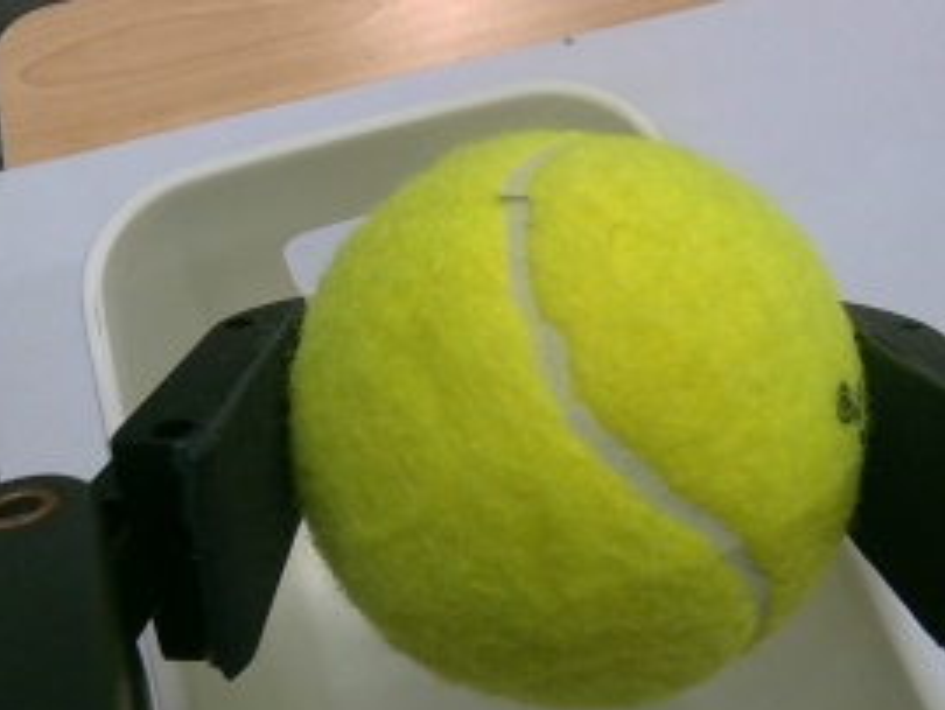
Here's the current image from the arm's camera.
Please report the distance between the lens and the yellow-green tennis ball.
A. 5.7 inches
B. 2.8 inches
B

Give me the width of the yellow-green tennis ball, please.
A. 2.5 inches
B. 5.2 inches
A

